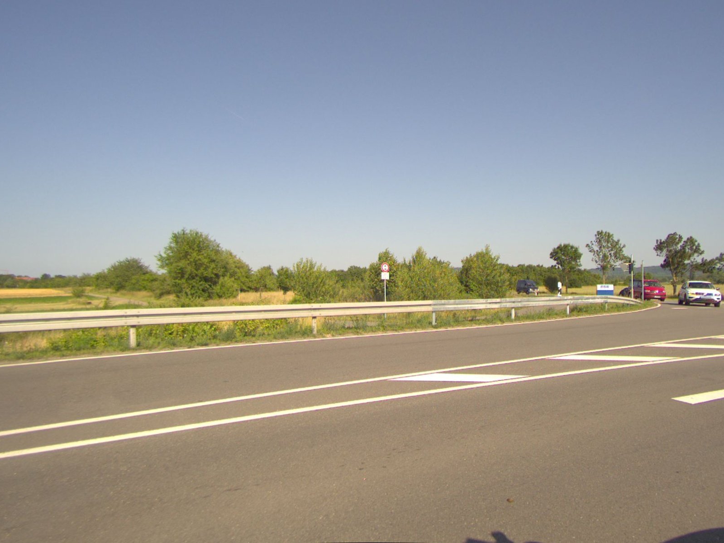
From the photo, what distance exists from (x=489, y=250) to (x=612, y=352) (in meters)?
35.8

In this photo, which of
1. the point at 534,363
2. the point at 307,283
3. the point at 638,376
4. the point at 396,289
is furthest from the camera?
the point at 307,283

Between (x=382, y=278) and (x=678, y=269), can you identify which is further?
(x=678, y=269)

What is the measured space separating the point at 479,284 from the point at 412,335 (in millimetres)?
33413

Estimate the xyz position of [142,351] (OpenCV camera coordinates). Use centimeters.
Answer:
(-402, 141, 830)

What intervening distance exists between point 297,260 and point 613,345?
114 feet

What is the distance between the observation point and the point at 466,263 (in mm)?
47973

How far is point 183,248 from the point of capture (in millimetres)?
61691

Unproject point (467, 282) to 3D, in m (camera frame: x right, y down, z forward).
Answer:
(10.29, 1.02, 43.13)

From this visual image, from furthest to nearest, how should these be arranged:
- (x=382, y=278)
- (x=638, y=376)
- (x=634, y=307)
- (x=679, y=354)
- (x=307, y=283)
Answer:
(x=307, y=283) → (x=382, y=278) → (x=634, y=307) → (x=679, y=354) → (x=638, y=376)

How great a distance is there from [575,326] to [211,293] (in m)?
54.8

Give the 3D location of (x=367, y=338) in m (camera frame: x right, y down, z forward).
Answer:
(0.13, 1.43, 9.91)

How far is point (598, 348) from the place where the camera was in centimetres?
897

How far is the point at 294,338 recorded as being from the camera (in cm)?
988

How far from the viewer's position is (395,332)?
11.0 metres

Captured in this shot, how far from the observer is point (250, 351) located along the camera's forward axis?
27.4 ft

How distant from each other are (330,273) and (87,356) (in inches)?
1310

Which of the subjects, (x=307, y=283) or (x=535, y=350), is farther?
(x=307, y=283)

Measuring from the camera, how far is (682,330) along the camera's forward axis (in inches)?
490

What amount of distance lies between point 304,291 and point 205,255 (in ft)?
82.0

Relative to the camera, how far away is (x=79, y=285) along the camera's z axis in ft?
227

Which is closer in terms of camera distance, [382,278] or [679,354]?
[679,354]

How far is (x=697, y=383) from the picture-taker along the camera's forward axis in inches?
239
